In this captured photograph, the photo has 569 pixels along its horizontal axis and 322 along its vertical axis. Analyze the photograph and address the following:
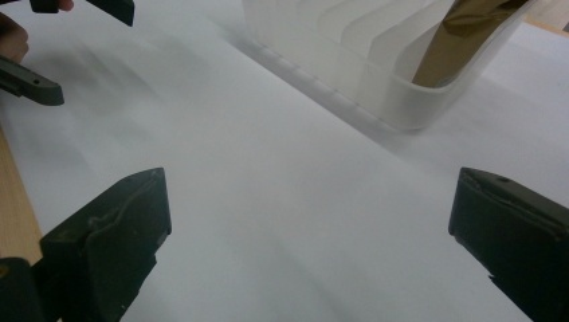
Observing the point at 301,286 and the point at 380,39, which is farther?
the point at 380,39

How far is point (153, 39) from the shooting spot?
0.322 metres

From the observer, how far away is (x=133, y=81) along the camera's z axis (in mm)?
281

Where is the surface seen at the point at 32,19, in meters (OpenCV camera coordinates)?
(-0.294, -0.167, 0.341)

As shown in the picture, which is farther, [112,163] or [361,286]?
[112,163]

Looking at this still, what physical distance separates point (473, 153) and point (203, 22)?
314 mm

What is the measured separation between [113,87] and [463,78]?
298 millimetres

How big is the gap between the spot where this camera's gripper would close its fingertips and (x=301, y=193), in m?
0.094

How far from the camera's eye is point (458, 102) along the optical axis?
0.849 feet

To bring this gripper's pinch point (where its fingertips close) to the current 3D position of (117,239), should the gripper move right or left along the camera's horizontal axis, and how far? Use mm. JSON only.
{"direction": "left", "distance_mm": 46}

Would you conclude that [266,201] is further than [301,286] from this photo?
Yes

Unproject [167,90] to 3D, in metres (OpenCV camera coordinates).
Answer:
(-0.109, -0.067, 0.272)

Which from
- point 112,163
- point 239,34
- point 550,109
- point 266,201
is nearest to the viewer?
point 266,201

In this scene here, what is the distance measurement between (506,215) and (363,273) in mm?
117

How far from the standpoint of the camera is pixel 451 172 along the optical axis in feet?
0.702

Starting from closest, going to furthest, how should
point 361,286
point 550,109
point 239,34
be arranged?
point 361,286 < point 550,109 < point 239,34

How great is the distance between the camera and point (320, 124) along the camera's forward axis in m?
0.245

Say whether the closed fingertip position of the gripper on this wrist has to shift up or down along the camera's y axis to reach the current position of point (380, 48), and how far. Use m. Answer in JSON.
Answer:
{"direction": "up", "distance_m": 0.091}

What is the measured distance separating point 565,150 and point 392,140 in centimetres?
13.4

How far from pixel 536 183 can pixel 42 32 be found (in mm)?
495

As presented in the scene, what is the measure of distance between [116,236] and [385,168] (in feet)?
0.625

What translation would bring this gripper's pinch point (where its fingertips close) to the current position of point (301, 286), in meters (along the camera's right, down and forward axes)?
(0.001, 0.064, 0.057)

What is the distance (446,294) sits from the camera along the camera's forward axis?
0.166 m

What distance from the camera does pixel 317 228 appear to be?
190 mm

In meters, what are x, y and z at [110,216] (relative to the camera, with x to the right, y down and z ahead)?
(-0.038, 0.012, 0.064)

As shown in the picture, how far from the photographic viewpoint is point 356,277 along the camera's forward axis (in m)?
0.172

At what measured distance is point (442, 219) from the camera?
0.631ft
